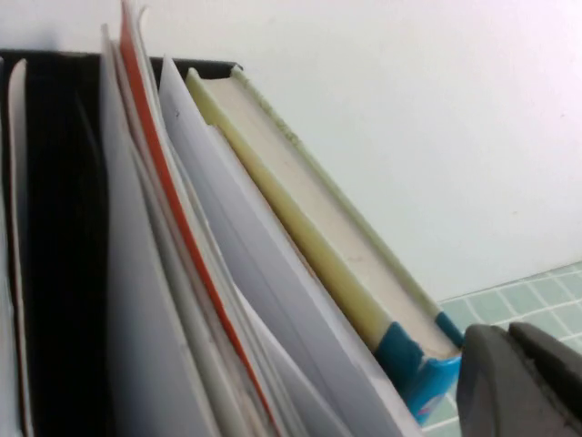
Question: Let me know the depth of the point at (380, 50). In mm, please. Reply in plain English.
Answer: The z-distance from the camera to the point at (380, 50) is 357 mm.

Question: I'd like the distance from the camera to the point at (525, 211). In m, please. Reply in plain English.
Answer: Looking through the camera, the point at (525, 211) is about 0.552 m away.

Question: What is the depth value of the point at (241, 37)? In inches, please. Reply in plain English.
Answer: In camera coordinates, the point at (241, 37) has a depth of 12.1 in.

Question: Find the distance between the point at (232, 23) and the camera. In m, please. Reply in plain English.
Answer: The point at (232, 23) has a depth from the camera of 0.300 m.

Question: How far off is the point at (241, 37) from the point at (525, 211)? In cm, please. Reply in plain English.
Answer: In the real scene, the point at (525, 211) and the point at (241, 37) are separated by 36.7 cm, point to point.

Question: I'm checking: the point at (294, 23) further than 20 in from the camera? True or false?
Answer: false

